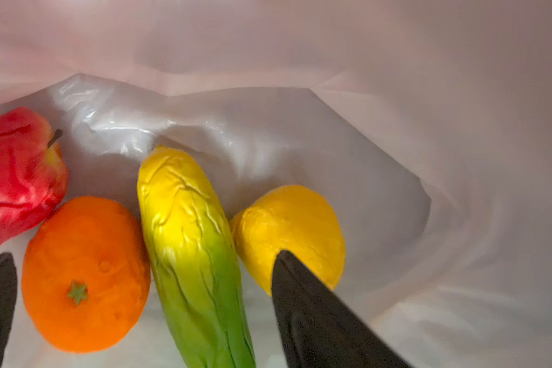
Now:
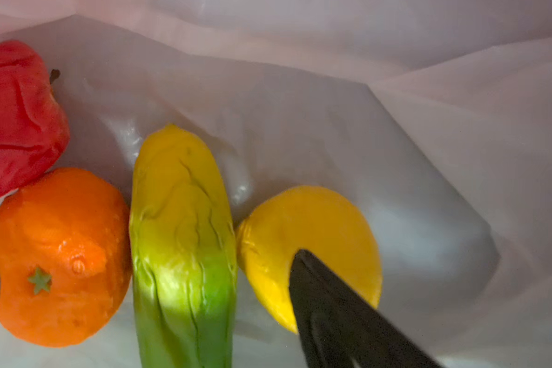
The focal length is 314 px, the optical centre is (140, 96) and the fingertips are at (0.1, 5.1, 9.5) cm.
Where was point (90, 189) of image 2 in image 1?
[102, 210]
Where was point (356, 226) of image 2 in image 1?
[323, 216]
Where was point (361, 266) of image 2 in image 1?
[329, 250]
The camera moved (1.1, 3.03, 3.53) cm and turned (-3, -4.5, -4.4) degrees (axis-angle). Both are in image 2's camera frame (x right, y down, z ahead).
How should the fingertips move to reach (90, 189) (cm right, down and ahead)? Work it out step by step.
Same point in image 1: (102, 210)
Lens distortion: small, but non-square pixels can throw off triangulation
Depth ≈ 13.6 cm
Right of the camera ≈ -2.2 cm
Down from the camera ≈ 3.8 cm
Offset = (right, down, depth) - fingertips = (-2.2, 3.8, 13.6) - (0.1, 5.1, 9.5) = (-2.3, -1.3, 4.1) cm
If I closed now, would that point be between the fingertips? no
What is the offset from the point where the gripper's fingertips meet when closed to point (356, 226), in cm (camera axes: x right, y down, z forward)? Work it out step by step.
Same point in image 1: (323, 216)
Lens distortion: small, but non-square pixels can throw off triangulation
Depth ≈ 12.6 cm
Right of the camera ≈ 8.7 cm
Down from the camera ≈ 4.9 cm
Offset = (right, down, depth) - fingertips = (8.7, 4.9, 12.6) - (0.1, 5.1, 9.5) = (8.6, -0.2, 3.1) cm
If I closed now, would that point be between the fingertips? no
